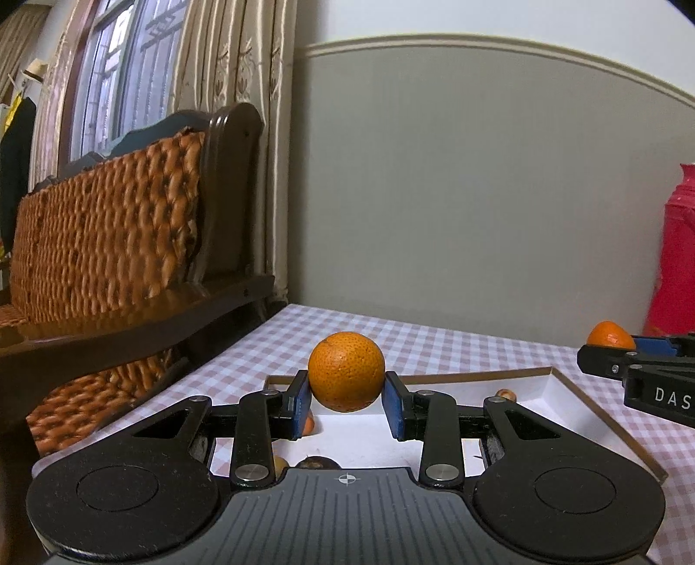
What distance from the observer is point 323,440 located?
0.28 metres

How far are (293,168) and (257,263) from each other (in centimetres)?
20.8

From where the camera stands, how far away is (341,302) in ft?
2.19

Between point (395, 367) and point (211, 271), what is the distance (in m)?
0.34

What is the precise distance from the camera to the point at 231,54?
1.689 ft

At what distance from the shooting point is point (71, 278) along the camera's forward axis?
0.64 metres

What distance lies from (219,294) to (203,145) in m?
0.27

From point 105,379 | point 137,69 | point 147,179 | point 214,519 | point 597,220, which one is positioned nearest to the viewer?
point 214,519

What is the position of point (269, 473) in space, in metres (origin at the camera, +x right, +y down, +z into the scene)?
(-0.017, 0.038, 0.062)

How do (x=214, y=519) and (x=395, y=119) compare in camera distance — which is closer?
(x=214, y=519)

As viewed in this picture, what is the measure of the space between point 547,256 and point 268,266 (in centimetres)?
53.4

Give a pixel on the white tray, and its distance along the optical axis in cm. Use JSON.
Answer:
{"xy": [560, 383], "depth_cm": 30.8}

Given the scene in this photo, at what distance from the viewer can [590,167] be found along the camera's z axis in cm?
42.4

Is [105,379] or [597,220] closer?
[597,220]

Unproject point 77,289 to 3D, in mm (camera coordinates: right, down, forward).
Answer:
(-694, -25, 619)

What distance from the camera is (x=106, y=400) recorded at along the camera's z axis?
1.626ft

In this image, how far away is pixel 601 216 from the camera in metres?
0.44

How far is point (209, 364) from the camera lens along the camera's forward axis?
406 mm
